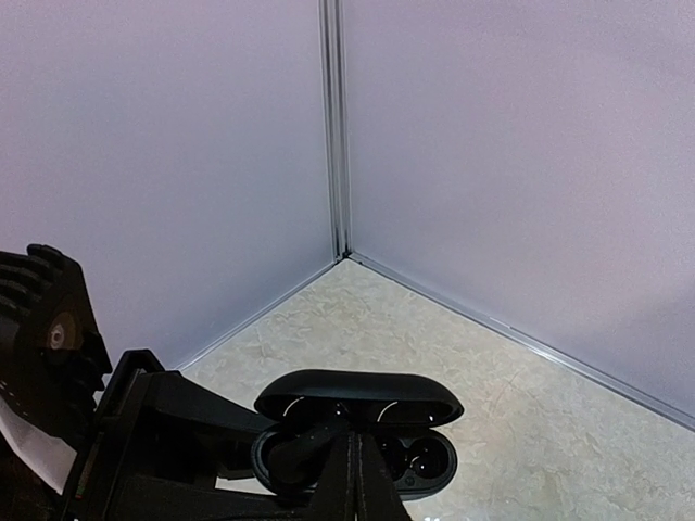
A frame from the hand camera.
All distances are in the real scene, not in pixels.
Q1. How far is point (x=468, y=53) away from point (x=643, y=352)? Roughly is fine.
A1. The estimated distance from point (x=643, y=352) to point (x=468, y=53) is 54 cm.

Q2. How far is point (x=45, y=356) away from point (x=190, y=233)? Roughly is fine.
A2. The estimated distance from point (x=190, y=233) to point (x=45, y=356) is 52 cm.

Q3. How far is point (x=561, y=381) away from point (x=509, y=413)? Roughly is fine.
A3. The estimated distance from point (x=509, y=413) to point (x=561, y=381) is 12 cm.

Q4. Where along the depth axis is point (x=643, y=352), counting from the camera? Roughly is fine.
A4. The scene depth at point (x=643, y=352) is 45 cm.

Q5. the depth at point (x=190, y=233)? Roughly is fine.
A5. Point (x=190, y=233) sits 55 cm from the camera.

